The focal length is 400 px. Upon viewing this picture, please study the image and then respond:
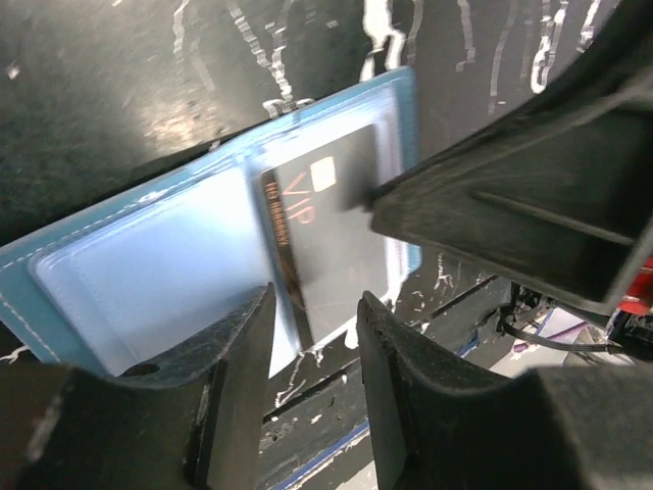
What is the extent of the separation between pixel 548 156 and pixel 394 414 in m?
0.10

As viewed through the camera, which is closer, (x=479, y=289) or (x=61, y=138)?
(x=61, y=138)

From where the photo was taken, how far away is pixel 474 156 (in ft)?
0.42

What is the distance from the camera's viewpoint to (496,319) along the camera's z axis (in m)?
0.36

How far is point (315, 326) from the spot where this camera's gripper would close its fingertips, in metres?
0.03

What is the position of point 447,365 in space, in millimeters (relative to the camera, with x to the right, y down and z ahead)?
(25, 23, 79)

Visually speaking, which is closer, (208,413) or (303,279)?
(208,413)

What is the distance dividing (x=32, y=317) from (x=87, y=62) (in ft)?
0.22

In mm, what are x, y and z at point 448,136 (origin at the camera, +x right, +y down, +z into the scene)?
(64, -56, 199)

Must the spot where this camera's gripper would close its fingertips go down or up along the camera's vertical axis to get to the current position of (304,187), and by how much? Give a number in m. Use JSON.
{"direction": "up", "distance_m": 0.040}

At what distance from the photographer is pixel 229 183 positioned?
12.6 cm

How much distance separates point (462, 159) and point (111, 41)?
105 millimetres

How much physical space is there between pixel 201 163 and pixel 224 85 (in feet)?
0.08

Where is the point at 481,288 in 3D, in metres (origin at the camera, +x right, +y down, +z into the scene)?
(0.127, 0.032, 0.313)

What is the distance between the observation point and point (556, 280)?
0.425ft

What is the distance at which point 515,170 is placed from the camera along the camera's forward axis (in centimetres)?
12.6

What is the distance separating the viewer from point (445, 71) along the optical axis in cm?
17.7

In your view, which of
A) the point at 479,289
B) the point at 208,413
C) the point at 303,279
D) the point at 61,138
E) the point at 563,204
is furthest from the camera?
the point at 479,289

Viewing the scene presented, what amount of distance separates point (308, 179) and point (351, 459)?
0.23 m

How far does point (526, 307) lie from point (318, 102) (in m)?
0.32

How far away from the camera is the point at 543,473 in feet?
0.10

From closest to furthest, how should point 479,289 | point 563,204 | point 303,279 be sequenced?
point 563,204 → point 303,279 → point 479,289

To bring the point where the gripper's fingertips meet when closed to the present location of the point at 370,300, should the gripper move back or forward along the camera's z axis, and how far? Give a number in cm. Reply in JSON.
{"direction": "back", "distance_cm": 1.9}

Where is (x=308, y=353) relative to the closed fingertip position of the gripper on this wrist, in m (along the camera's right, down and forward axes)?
(-0.004, 0.034, 0.052)

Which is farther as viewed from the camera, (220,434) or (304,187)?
(304,187)

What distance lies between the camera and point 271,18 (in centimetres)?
11.8

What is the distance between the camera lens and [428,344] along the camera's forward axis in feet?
0.31
